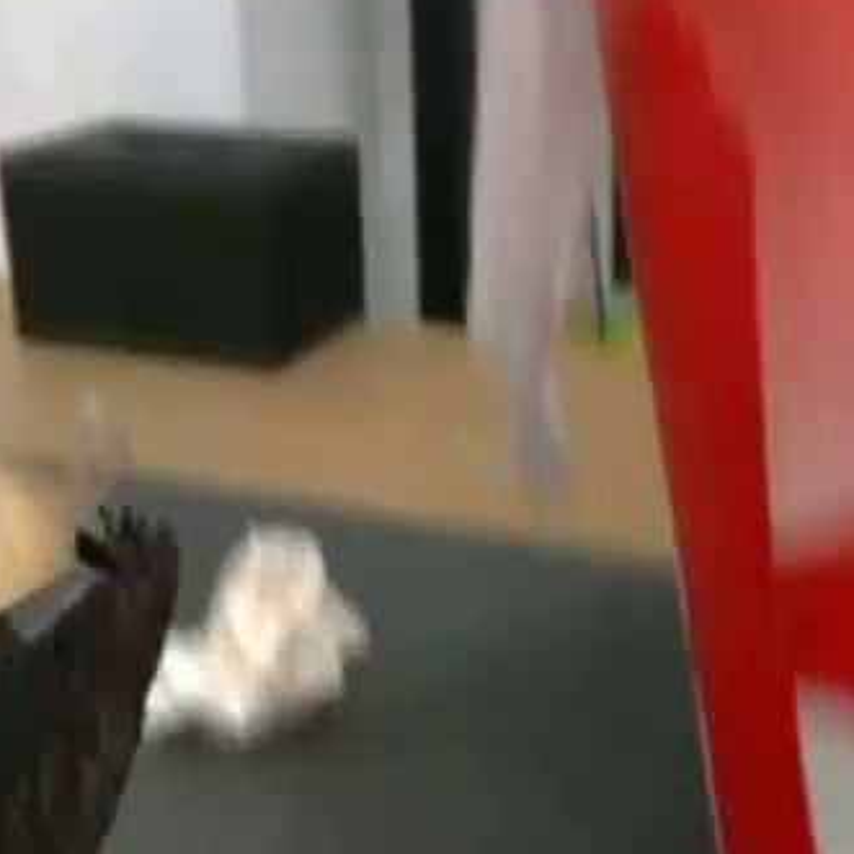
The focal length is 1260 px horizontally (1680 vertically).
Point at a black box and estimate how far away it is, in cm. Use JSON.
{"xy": [156, 236], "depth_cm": 77.8}
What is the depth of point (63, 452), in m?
0.674
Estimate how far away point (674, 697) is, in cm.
47.0
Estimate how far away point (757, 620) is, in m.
0.215
